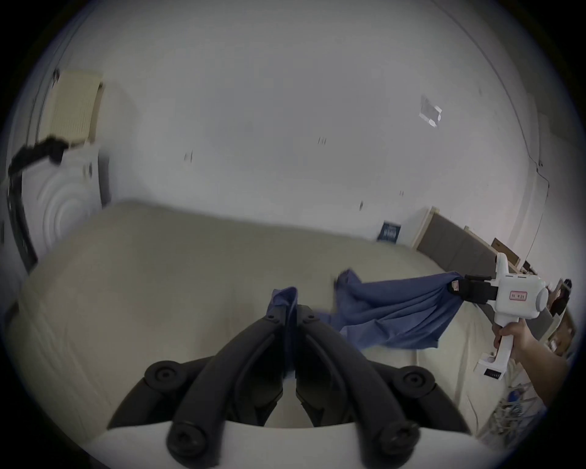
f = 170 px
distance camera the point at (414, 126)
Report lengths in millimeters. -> 752
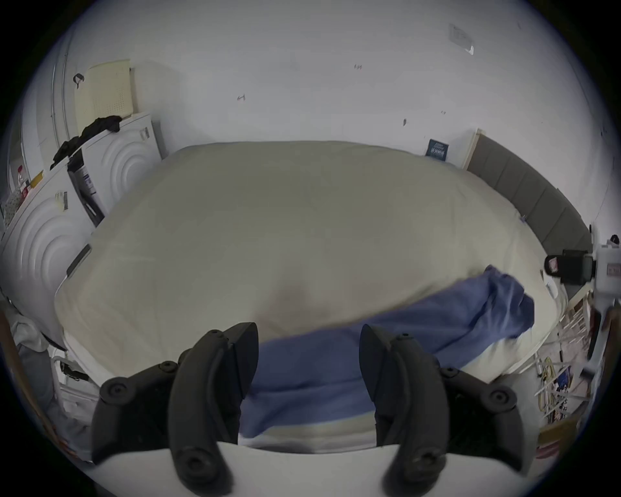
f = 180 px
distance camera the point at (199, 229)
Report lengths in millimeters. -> 374
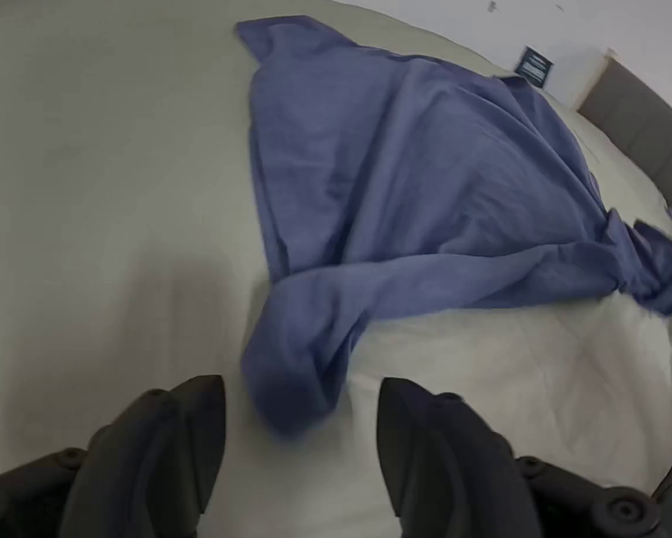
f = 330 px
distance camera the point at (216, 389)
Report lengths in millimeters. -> 103
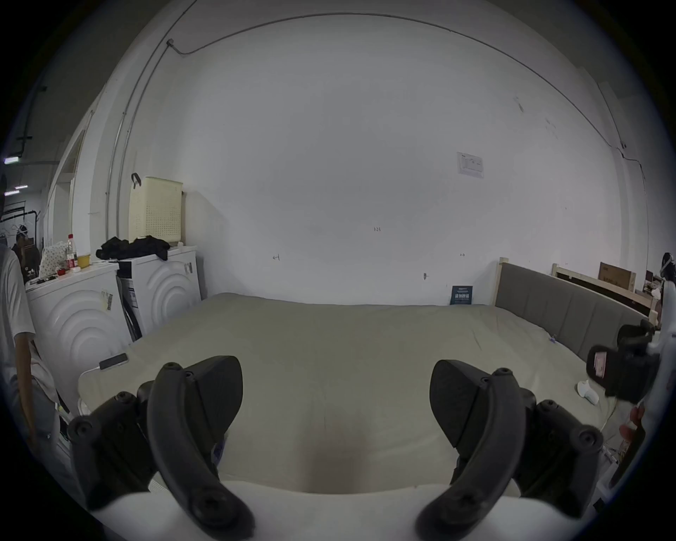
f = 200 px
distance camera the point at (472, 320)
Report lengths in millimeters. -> 932
